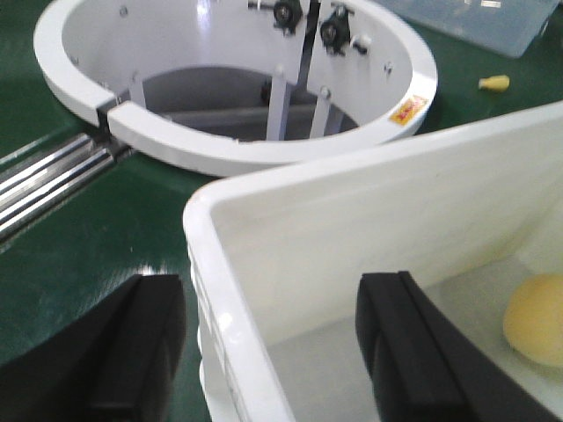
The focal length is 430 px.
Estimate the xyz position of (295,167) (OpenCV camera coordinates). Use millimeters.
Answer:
(15, -15, 252)

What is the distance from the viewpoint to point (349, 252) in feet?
1.069

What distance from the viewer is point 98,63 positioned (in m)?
0.792

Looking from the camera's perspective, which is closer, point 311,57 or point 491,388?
point 491,388

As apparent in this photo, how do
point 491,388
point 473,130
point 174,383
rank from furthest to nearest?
point 174,383, point 473,130, point 491,388

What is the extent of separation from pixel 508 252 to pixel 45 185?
20.92 inches

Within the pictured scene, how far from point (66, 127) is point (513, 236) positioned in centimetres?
55.6

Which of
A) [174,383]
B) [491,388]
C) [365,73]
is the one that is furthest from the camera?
[365,73]

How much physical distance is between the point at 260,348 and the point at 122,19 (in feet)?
2.744

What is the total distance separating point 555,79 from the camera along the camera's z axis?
736mm

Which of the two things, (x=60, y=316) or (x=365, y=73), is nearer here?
(x=60, y=316)

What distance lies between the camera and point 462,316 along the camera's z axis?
17.17 inches

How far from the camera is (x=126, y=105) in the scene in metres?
0.561

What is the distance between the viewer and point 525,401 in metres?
0.068

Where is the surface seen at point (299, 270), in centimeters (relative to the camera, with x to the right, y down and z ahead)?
(2.2, 5.6, 31.5)

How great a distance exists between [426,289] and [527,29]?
1.950ft

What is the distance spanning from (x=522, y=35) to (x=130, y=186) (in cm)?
73.5

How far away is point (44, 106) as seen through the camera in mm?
614

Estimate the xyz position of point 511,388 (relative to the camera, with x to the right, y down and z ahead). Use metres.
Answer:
(0.040, 0.032, 0.071)

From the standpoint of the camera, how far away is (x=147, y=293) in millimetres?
101

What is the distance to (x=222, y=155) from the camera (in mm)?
518

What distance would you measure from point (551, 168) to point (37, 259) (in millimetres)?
489
